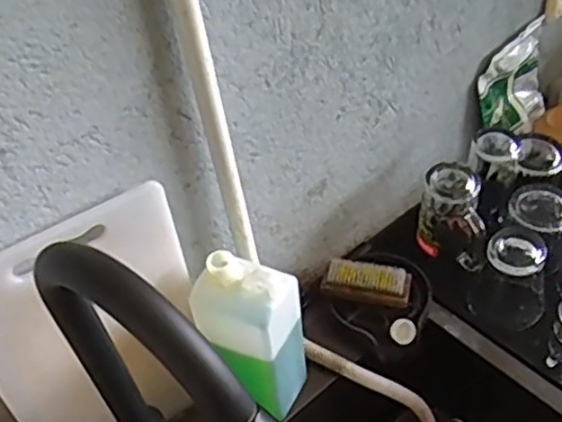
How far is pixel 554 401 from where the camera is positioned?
0.730 meters

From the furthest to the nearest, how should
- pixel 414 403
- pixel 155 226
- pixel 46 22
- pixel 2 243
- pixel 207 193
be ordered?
pixel 414 403, pixel 207 193, pixel 155 226, pixel 2 243, pixel 46 22

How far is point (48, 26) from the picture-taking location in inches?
20.12

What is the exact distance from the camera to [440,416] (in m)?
0.887

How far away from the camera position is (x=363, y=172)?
0.867m

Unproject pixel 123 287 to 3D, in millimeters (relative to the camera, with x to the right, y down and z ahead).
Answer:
(-84, 43, 386)

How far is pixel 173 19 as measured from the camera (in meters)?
0.570

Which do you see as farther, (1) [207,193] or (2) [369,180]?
(2) [369,180]

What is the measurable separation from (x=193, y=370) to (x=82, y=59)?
269mm

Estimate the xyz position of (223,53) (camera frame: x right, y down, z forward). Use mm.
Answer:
(-46, -134, 626)

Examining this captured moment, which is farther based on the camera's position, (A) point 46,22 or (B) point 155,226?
(B) point 155,226

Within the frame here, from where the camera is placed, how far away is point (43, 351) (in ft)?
2.019

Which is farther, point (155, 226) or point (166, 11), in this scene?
point (155, 226)

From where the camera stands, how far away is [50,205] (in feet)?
1.904

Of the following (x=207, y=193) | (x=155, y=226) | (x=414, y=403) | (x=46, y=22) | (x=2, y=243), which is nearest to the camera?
(x=46, y=22)

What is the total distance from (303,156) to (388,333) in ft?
0.763

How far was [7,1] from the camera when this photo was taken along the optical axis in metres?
0.486

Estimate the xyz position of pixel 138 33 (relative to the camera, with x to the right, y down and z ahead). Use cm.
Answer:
(-10.4, -13.1, 55.6)

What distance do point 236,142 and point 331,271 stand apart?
0.231 metres

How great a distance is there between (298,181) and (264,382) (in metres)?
0.227

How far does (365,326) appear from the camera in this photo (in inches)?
32.03

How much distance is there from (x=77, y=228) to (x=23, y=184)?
54 mm

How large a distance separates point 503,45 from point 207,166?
1.606 ft
